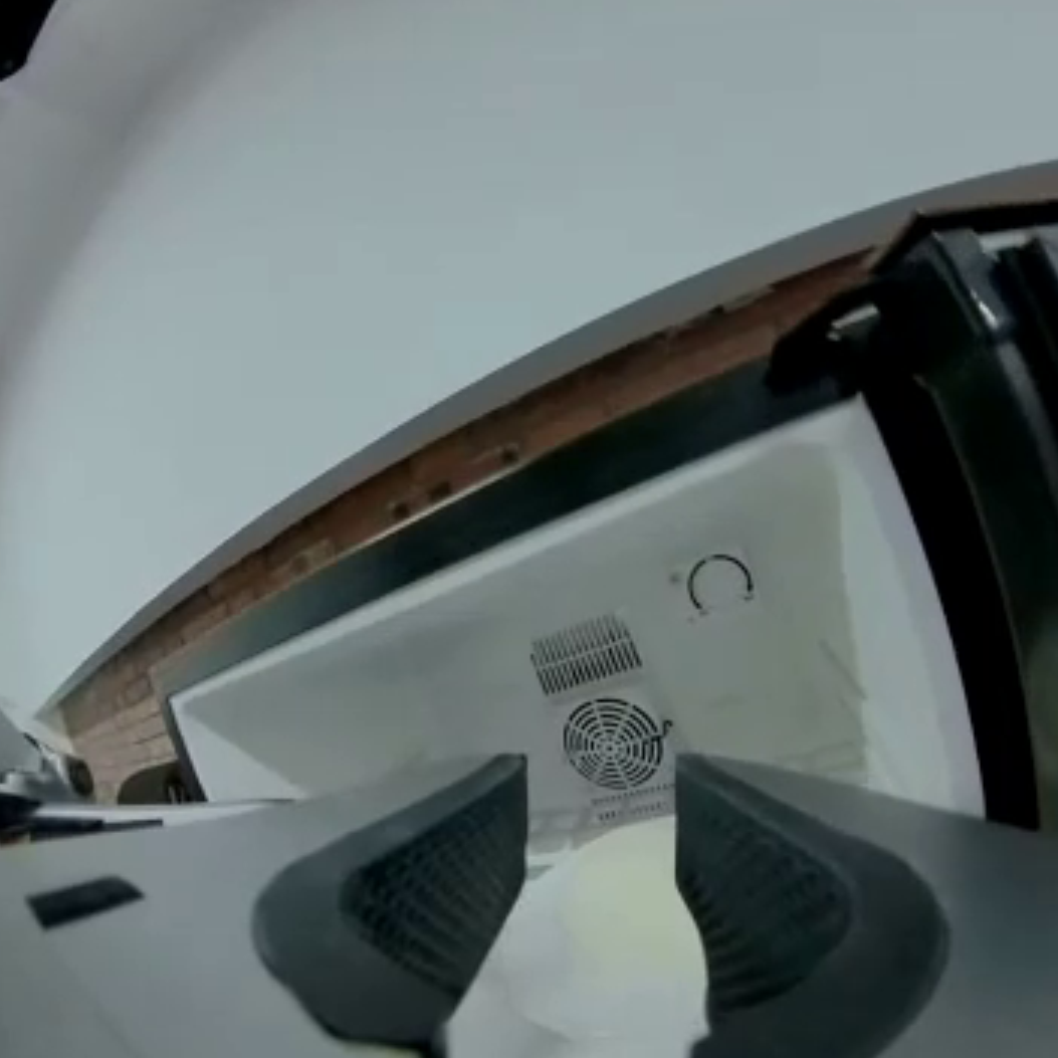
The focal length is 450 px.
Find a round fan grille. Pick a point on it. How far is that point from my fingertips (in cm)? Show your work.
Where the fingertips would meet: at (553, 755), depth ≈ 10.7 cm
Round fan grille: at (616, 743), depth ≈ 33.9 cm
Ahead = object depth − fingertip depth = 33.9 − 10.7 = 23.2 cm
Right of the fingertips ≈ 3.4 cm
Down from the fingertips ≈ 10.5 cm
Straight-line distance = √(ahead² + right² + down²) = √(23.2² + 3.4² + 10.5²) = 25.7 cm
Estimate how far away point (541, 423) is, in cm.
57.1
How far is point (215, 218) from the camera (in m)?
0.575
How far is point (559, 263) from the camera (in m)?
0.429
